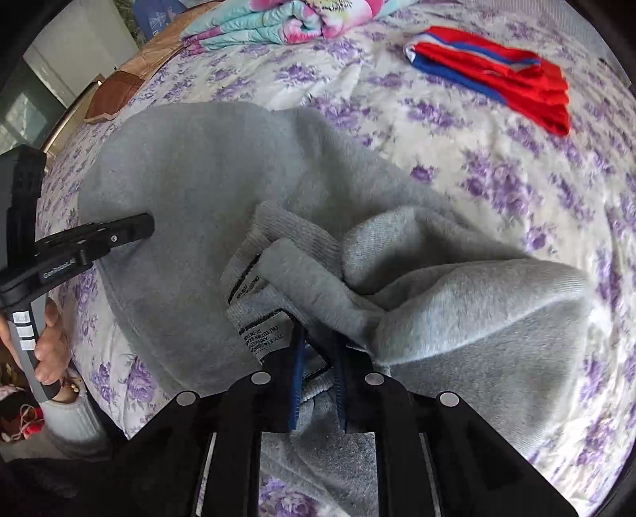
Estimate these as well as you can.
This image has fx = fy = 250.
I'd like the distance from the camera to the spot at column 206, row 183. 160 mm
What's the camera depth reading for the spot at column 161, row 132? 163 mm
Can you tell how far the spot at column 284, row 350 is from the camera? 92 mm
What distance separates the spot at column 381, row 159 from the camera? 139 mm
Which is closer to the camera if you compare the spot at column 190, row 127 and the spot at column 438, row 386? the spot at column 438, row 386
